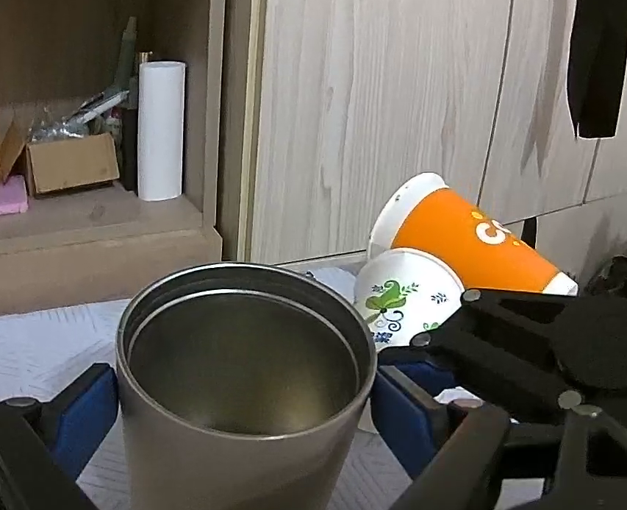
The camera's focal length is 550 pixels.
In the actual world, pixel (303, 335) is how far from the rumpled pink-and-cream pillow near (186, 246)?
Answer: Not in the image.
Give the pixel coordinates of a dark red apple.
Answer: Dark red apple not visible.
Pixel (525, 312) from pixel (579, 188), distance?
Answer: 948 millimeters.
Where in the image do you see a floral paper cup, and how far from the camera (in millimetres)?
Answer: (409, 300), 273 millimeters
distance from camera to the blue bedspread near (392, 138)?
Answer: No blue bedspread visible.
Where in the image can you see a grey-brown metal cup?
Answer: (240, 440)
Work out how far the orange paper cup near (468, 241) is from pixel (522, 67).
Answer: 521 millimeters.
